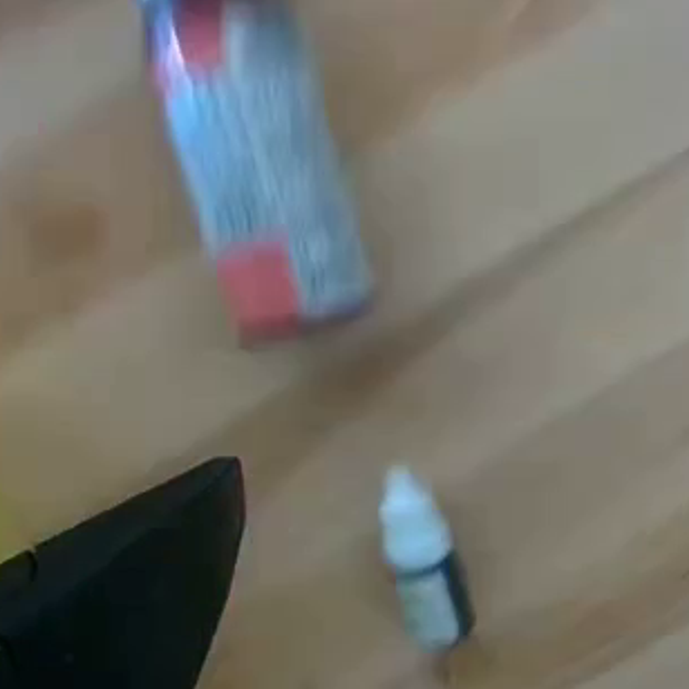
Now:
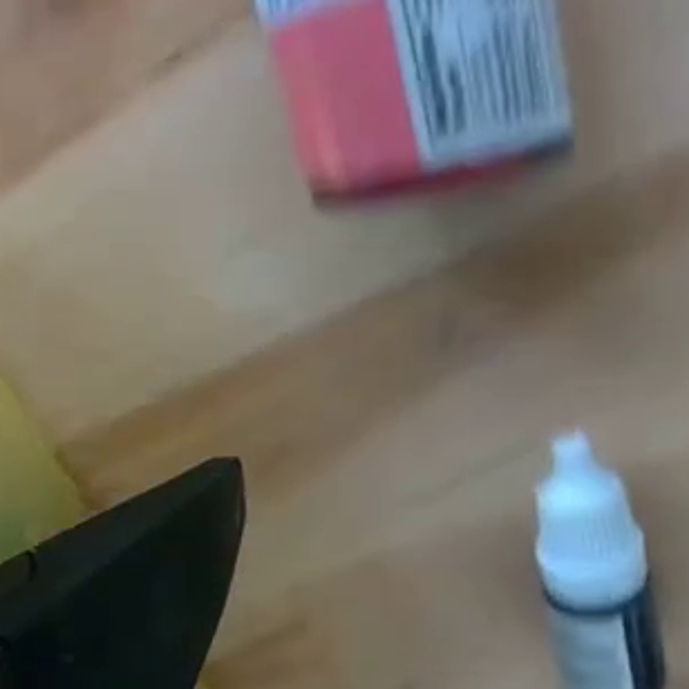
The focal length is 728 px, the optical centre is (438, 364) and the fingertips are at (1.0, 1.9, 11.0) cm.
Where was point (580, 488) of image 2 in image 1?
[406, 494]
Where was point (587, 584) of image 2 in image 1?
[417, 552]
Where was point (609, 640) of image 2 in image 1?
[436, 589]
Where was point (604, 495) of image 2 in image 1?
[421, 497]
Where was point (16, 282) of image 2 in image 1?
[7, 417]
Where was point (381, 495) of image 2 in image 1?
[277, 535]
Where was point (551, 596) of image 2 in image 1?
[394, 573]
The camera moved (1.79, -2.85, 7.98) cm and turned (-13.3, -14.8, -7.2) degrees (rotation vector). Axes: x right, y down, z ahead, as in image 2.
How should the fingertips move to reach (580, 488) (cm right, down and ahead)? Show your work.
Same point in image 1: (406, 494)
Lens distortion: small
Without the rotation = (406, 494) rotated by (13.3, 14.8, 7.2) degrees = (590, 331)
Disparity in y = 331 − 488 = -157 px
Pixels from centre = 331 − 364 = -33 px
Depth = (focal length × move down − pixels from centre × move ahead) ÷ disparity = (728 × (-2.85) − (-33) × 7.98) ÷ (-157) = (-2074.8 − (-263.34)) ÷ (-157) = -1811.46 ÷ (-157) = 11.5 cm
Right of the camera = (x − centre x) × depth ÷ focal length = (580 − 438) × 11.5 ÷ 728 = 2.2 cm
Down from the camera = (y − centre y) × depth ÷ focal length = (488 − 364) × 11.5 ÷ 728 = 2.0 cm
Offset = (right, down, depth) − fingertips = (2.2, 2.0, 11.5) − (1.0, 1.9, 11.0) = (1.2, 0.1, 0.5) cm
Would the fingertips close on that exact spot? yes
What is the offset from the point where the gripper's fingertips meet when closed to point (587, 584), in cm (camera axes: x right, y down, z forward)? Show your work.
Same point in image 1: (417, 552)
Lens distortion: small
Without the rotation = (417, 552) rotated by (13.3, 14.8, 7.2) degrees = (593, 389)
Disparity in y = 389 − 584 = -195 px
Pixels from centre = 389 − 364 = 25 px
Depth = (focal length × move down − pixels from centre × move ahead) ÷ disparity = (728 × (-2.85) − 25 × 7.98) ÷ (-195) = (-2074.8 − 199.5) ÷ (-195) = -2274.3 ÷ (-195) = 11.7 cm
Right of the camera = (x − centre x) × depth ÷ focal length = (587 − 438) × 11.7 ÷ 728 = 2.4 cm
Down from the camera = (y − centre y) × depth ÷ focal length = (584 − 364) × 11.7 ÷ 728 = 3.5 cm
Offset = (right, down, depth) − fingertips = (2.4, 3.5, 11.7) − (1.0, 1.9, 11.0) = (1.4, 1.6, 0.7) cm
Would the fingertips close on that exact spot? maybe
